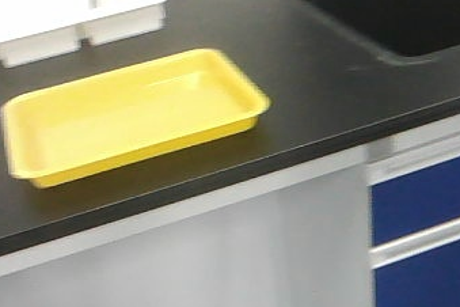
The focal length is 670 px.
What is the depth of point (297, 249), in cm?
127.1
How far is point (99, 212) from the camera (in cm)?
74.7
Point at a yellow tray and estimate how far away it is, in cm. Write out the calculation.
Position in the image: (109, 120)
Opposite edges: (5, 148), (252, 83)
Size in the image = sqrt((252 - 5)^2 + (148 - 83)^2) = 255 px
Actual size ≈ 32.6 cm
Distance = focal length * actual size / size in the image = 670 * 32.6 / 255 = 85.7 cm
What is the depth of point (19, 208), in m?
0.77
